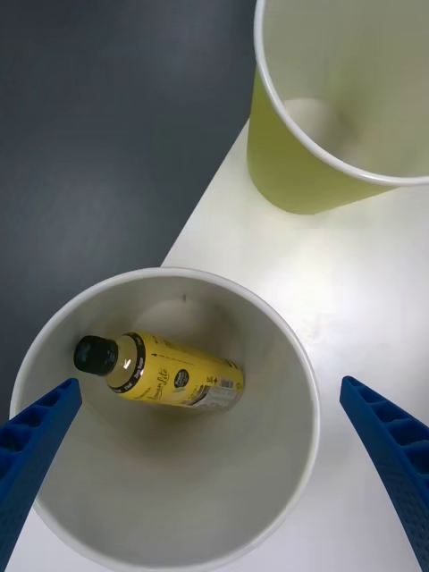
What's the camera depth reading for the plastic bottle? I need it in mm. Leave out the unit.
317
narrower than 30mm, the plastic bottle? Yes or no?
no
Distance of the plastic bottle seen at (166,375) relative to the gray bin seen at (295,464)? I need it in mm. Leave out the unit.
130
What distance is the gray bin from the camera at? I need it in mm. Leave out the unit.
250
